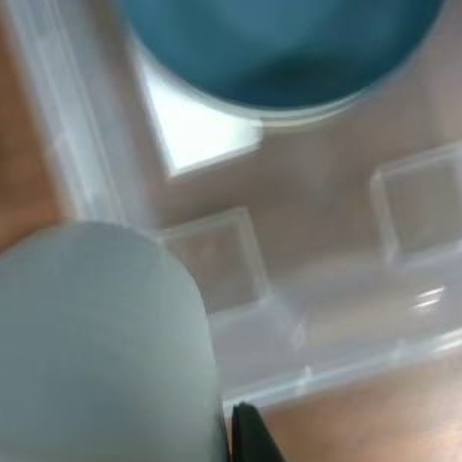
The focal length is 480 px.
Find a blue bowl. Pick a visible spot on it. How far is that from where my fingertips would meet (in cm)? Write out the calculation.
Where the fingertips would meet: at (223, 430), depth ≈ 9.5 cm
Blue bowl: at (275, 49), depth ≈ 33.2 cm
Ahead = object depth − fingertip depth = 33.2 − 9.5 = 23.7 cm
Right of the fingertips ≈ 3.4 cm
Down from the fingertips ≈ -17.9 cm
Total distance = √(ahead² + right² + down²) = √(23.7² + 3.4² + (-17.9)²) = 29.9 cm
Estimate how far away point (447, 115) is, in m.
0.366
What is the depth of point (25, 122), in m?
0.361
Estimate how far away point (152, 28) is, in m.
0.301
